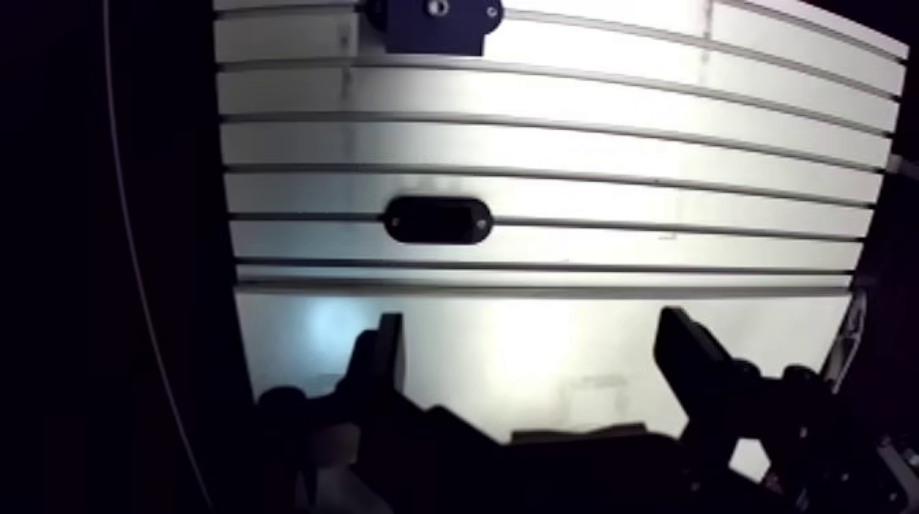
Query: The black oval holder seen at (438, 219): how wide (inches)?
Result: Roughly 1.8 inches.
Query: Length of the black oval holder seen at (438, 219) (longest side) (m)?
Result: Roughly 0.110 meters.
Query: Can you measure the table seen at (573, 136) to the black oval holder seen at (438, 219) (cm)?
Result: Roughly 15.2 centimeters.
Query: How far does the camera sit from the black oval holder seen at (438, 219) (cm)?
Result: Roughly 49.7 centimeters.
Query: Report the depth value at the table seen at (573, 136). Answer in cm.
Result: Roughly 47.8 centimeters.
